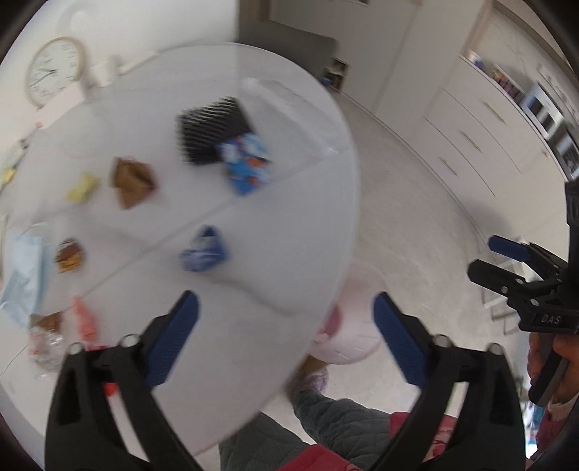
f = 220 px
| blue wrapper position in the image | (204,249) |
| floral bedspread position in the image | No floral bedspread visible. |
| black ridged tray (x, y) | (214,129) |
| sensor-to-spot at pixel (375,265) distance | 1.077 metres. |
